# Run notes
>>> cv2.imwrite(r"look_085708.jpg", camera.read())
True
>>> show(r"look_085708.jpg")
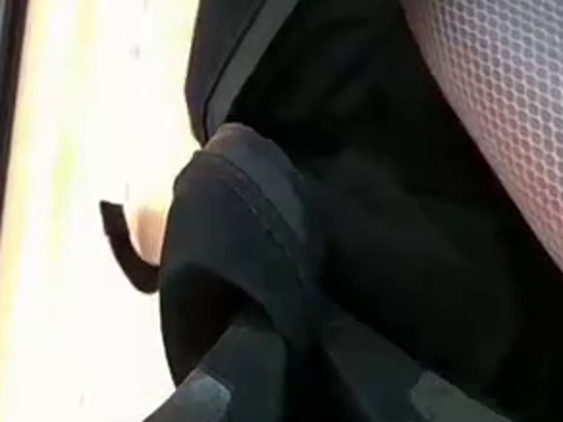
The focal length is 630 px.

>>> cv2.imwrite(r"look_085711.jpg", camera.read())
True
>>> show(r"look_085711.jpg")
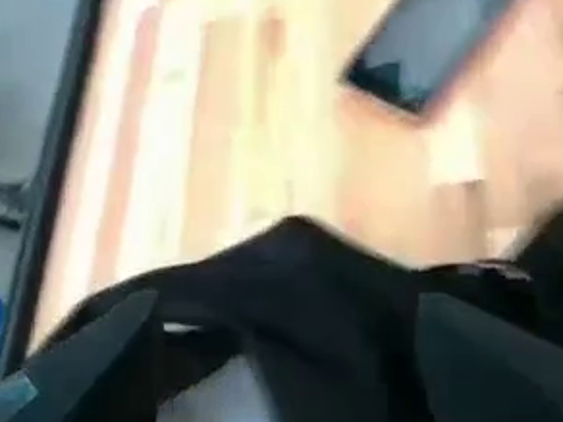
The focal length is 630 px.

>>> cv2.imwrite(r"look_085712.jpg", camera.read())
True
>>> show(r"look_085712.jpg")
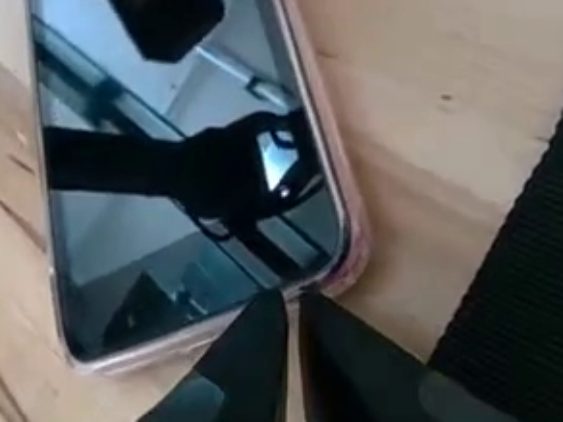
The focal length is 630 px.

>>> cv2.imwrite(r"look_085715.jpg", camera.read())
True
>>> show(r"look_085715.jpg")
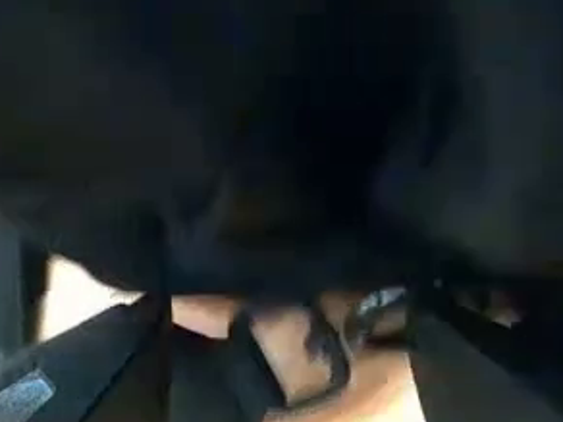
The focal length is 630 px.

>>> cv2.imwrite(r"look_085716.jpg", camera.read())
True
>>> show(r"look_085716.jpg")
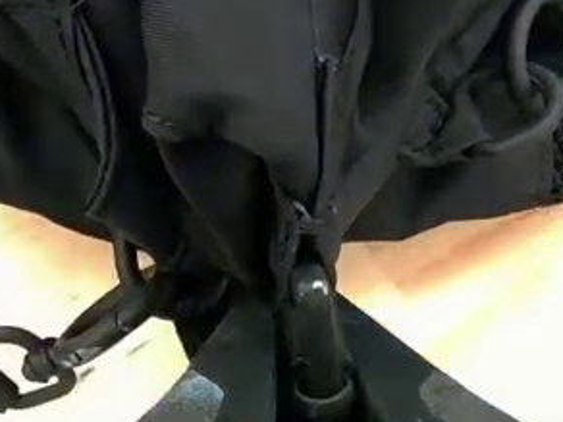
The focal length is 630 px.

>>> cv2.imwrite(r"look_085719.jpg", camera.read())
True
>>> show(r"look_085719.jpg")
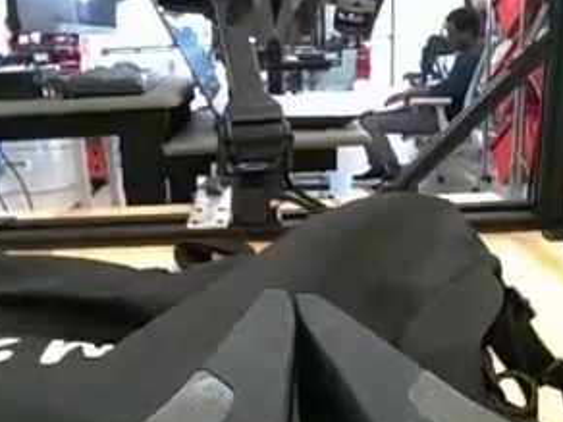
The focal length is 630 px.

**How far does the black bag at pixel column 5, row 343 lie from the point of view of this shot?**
33.8 cm.

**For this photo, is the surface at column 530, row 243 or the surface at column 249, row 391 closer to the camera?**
The surface at column 249, row 391.

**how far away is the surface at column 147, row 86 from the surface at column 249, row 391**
115.0 cm.

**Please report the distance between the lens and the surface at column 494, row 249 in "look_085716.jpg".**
17.2 cm.

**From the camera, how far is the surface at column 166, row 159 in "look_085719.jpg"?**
111.3 cm.

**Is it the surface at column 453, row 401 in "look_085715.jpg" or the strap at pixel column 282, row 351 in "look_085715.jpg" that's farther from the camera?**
The strap at pixel column 282, row 351 in "look_085715.jpg".

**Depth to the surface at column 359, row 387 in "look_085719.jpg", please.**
7.1 cm.

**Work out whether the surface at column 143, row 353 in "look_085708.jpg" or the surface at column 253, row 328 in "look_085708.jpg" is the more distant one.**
The surface at column 143, row 353 in "look_085708.jpg".

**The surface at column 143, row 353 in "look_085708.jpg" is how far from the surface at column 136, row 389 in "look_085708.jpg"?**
2.2 cm.

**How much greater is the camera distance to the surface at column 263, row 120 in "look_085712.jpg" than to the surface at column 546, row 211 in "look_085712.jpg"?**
2.5 cm.

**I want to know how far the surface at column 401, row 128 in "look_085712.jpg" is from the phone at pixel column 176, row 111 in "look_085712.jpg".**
5.1 cm.

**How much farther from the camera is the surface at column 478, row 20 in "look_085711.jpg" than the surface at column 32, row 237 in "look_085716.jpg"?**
23.8 cm.

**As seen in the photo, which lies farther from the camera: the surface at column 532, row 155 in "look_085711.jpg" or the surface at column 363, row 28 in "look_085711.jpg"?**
The surface at column 363, row 28 in "look_085711.jpg".

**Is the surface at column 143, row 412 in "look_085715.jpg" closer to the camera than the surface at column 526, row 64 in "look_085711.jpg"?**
Yep.

